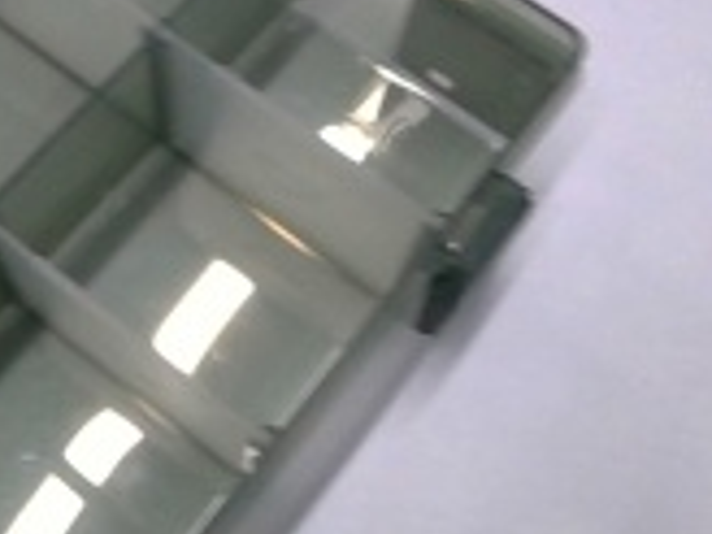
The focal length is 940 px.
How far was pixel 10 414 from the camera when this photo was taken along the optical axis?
181 millimetres

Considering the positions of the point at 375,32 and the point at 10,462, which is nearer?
the point at 10,462

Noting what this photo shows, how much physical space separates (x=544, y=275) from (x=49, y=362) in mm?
108

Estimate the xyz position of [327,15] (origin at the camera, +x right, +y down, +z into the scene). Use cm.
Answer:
(-0.7, -5.8, 22.5)

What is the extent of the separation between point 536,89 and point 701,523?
0.309 feet

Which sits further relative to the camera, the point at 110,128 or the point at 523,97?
the point at 523,97

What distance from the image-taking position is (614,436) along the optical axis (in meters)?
0.200

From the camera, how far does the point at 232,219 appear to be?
206mm

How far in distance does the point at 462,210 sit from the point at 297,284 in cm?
4.4

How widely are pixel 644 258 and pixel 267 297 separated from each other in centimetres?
8.4

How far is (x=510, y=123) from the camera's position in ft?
0.703

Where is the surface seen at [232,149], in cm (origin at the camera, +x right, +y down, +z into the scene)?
(-2.5, -2.4, 19.2)

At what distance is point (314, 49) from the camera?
0.225 metres

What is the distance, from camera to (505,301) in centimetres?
20.9

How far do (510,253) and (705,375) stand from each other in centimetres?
4.9

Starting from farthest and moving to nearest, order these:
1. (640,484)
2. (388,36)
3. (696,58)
(696,58), (388,36), (640,484)

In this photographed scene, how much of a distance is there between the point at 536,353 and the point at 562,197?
0.125 feet

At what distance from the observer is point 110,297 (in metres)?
0.194

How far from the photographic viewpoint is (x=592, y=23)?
0.241 m

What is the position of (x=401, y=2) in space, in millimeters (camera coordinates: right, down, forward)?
(9, -55, 206)

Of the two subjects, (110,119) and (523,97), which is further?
(523,97)

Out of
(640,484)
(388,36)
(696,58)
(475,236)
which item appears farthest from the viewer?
(696,58)

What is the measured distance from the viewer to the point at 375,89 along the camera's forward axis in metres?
0.224
